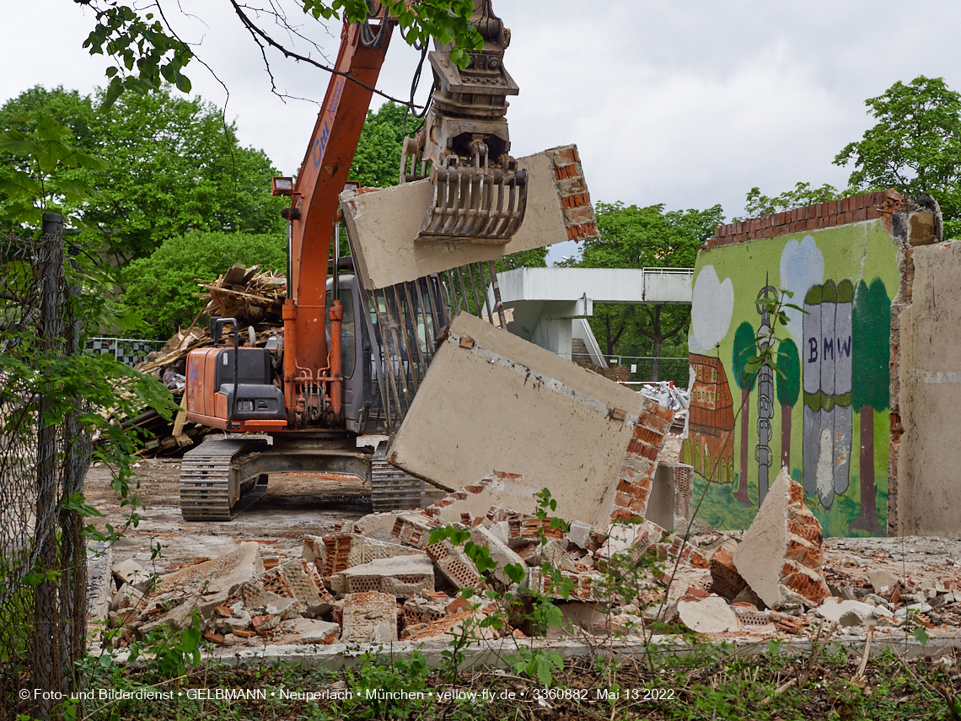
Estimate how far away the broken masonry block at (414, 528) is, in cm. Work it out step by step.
Edges: (396, 515), (435, 526)
Real size ≈ 28.1 cm
Apparent size = √((435 - 396)² + (526 - 515)²) = 41 px
Focal length ≈ 860 px
Depth = focal length · real size / apparent size = 860 · 28.1 / 41 = 589.4 cm
